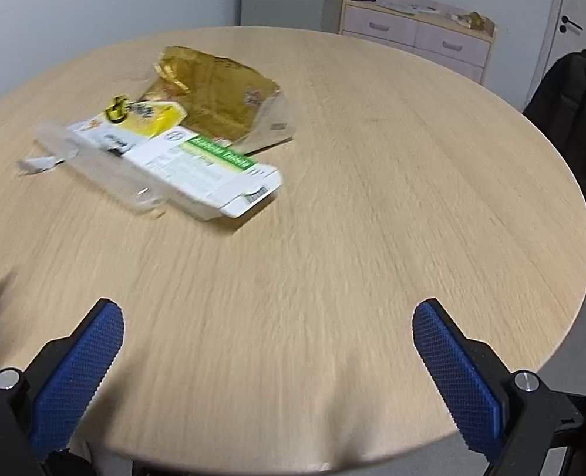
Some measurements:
What's the depth to the point at (x=72, y=12)?
Answer:
68.3 cm.
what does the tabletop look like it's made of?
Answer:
light wood or wood laminate
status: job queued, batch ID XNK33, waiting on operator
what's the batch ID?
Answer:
XNK33
quick q: the round wooden table at (x=321, y=291) under 30 cm from the cam?
Answer:
Yes.
Ranking the point at (x=430, y=255) and the point at (x=373, y=20) by distance from the camera, which comes out farther?
Answer:
The point at (x=373, y=20).
Find out if the point at (x=155, y=14) is farther than 240 cm from the camera
Answer:
No.
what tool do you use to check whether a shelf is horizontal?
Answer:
a spirit level
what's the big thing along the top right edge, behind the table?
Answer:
a set of drawers
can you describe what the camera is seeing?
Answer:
A gripper with two blue-padded fingers is over a light wood-look round table with some crumpled packaging and wrappers at the upper left.
